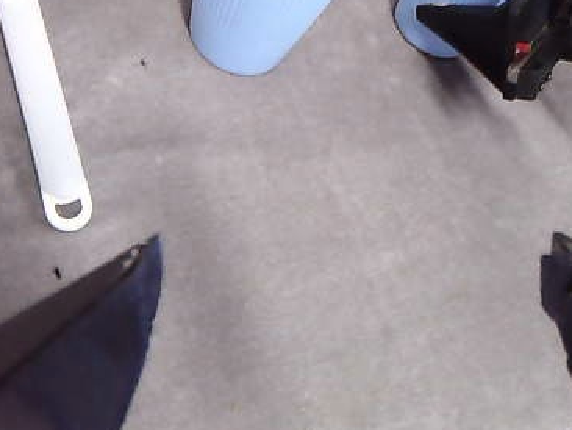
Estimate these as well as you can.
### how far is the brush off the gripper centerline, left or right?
That's 159 mm left.

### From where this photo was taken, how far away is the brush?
334 mm.

